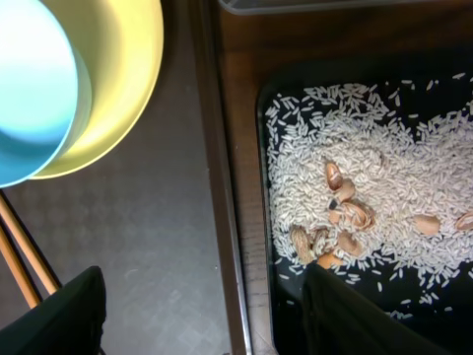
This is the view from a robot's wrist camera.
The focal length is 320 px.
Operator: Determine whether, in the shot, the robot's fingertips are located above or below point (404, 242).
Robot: below
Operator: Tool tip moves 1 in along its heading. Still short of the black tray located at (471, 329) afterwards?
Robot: yes
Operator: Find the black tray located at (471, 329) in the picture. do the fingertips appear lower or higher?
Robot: higher
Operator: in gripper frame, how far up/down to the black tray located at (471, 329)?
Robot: 4.4 in down
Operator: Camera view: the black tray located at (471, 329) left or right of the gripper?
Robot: right
